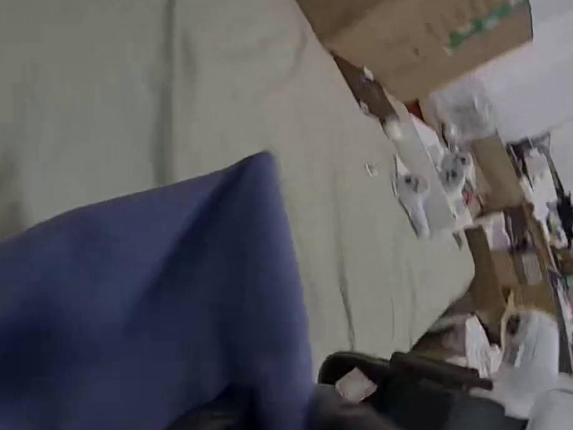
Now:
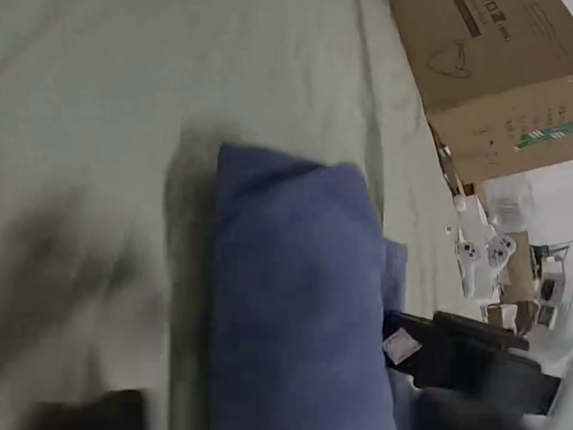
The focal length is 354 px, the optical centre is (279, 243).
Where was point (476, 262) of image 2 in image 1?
[423, 195]
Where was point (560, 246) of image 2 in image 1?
[541, 135]
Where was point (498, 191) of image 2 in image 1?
[451, 98]
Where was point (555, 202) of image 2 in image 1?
[516, 96]
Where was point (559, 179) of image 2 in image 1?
[519, 69]
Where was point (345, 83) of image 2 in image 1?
[112, 69]
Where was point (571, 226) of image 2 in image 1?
[545, 113]
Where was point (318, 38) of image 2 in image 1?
[60, 35]
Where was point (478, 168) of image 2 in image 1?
[415, 82]
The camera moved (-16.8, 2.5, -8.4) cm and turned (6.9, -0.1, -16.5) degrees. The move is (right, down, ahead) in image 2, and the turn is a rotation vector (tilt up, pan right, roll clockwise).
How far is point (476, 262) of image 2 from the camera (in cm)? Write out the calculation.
Match in image 1: (423, 195)
Lens distortion: too large to triangulate
Estimated depth ≈ 74.5 cm
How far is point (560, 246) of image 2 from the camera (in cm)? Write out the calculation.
Match in image 1: (541, 135)
Lens distortion: too large to triangulate
Estimated depth ≈ 224.8 cm
